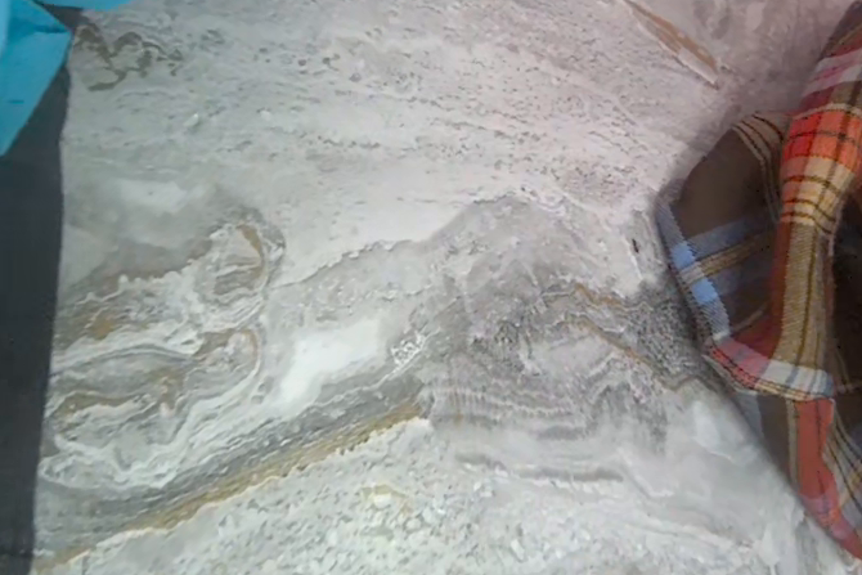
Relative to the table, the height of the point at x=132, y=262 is 0.0 centimetres.
